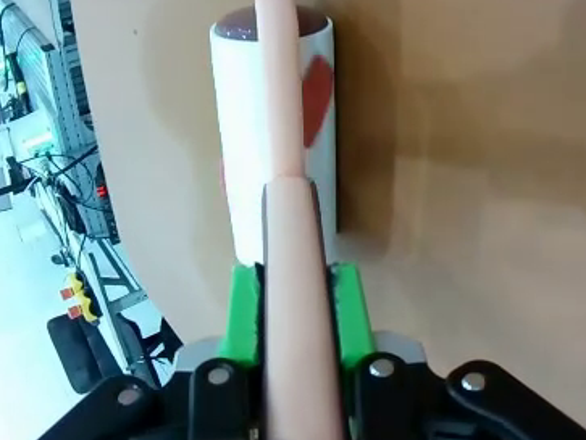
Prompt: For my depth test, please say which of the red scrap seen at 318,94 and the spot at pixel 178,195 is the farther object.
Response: the spot at pixel 178,195

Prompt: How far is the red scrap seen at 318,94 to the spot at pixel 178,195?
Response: 24.4 cm

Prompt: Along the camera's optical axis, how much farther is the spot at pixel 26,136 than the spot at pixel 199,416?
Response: 138.5 cm

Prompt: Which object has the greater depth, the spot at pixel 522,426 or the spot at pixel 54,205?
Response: the spot at pixel 54,205

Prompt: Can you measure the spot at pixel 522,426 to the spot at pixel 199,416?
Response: 5.6 cm

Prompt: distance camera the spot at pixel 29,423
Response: 293.9 cm

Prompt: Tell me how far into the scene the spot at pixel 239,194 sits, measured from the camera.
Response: 20.9 cm

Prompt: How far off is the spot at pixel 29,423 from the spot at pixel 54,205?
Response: 169.0 cm

